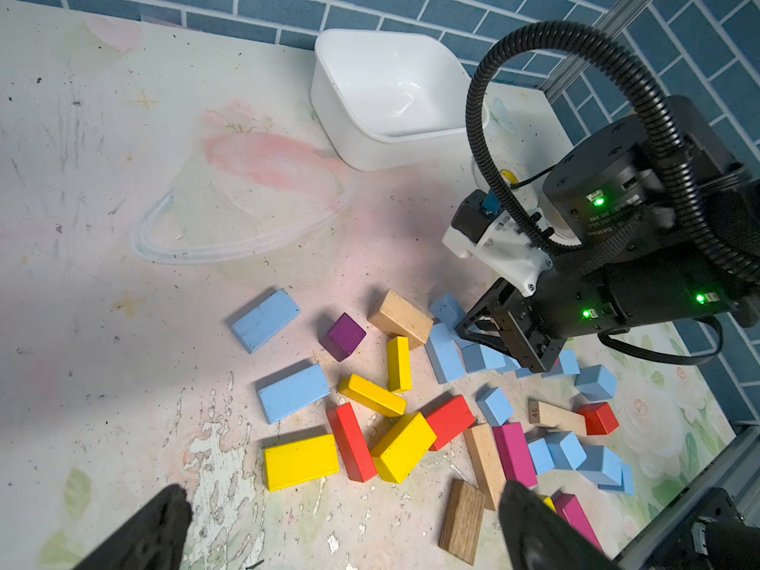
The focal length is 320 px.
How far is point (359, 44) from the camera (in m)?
0.422
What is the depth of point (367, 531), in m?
0.277
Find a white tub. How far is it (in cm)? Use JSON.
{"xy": [330, 128], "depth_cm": 40.1}
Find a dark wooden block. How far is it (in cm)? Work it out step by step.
Position in the image: (462, 523)
Opposite edges: (444, 517), (480, 525)
Span in the image = sqrt((480 - 444)**2 + (525 - 517)**2) = 37 px
True span ~ 3.5 cm
Distance = focal length * true span / span in the image = 320 * 3.5 / 37 = 30.3 cm
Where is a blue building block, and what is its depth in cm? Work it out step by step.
Position in the image: (293, 392)
Opposite edges: (263, 407), (325, 379)
Span in the image = sqrt((325 - 263)**2 + (407 - 379)**2) = 68 px
True span ~ 5.9 cm
Distance = focal length * true span / span in the image = 320 * 5.9 / 68 = 27.8 cm
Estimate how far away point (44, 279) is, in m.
0.256
